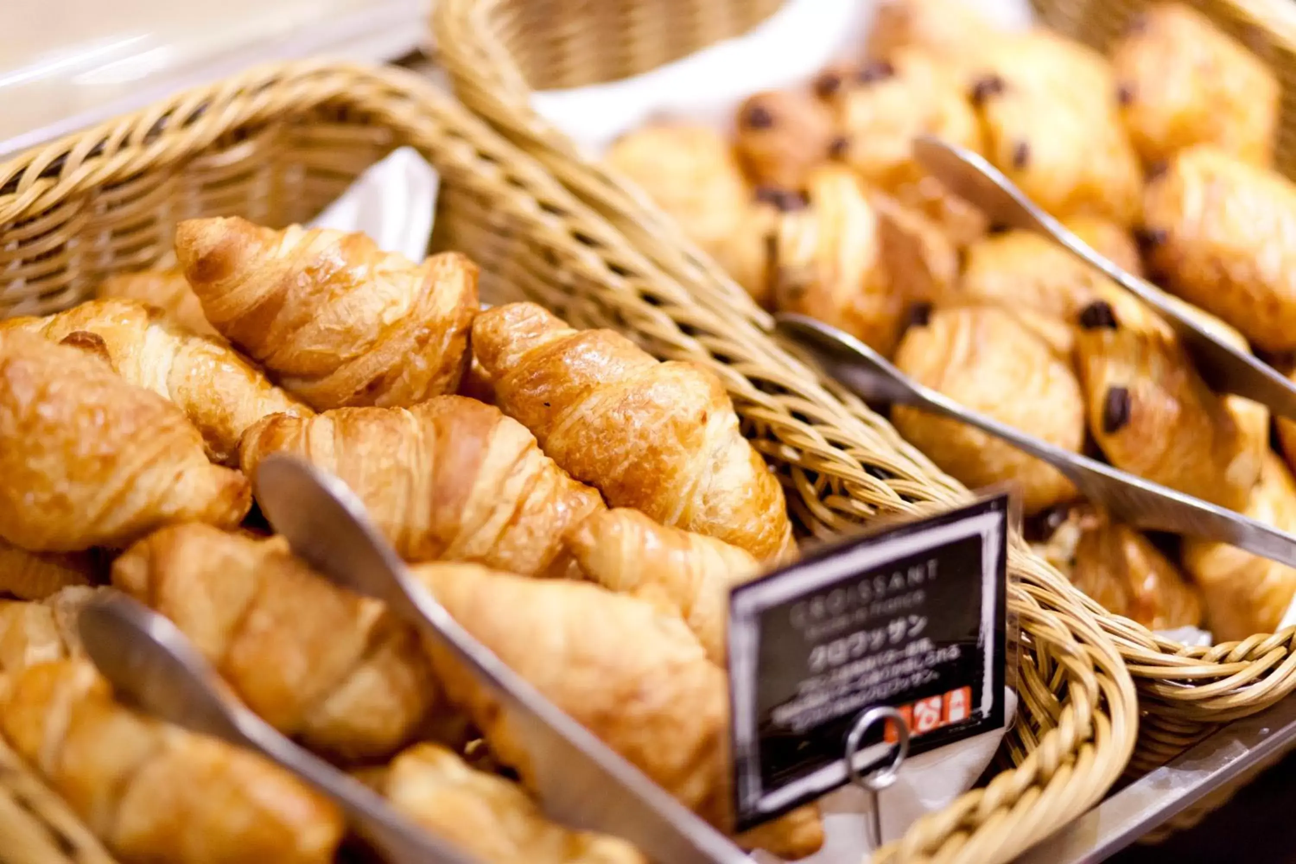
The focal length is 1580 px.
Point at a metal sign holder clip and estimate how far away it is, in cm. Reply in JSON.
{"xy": [883, 771], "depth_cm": 46.0}
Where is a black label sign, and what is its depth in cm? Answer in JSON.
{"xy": [866, 653], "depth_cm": 44.9}
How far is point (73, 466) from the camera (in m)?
0.460
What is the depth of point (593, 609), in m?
0.436
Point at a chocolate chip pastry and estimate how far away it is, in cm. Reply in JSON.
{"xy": [995, 392], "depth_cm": 61.3}
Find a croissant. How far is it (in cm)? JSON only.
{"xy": [442, 481], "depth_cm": 46.9}
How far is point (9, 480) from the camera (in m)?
0.460
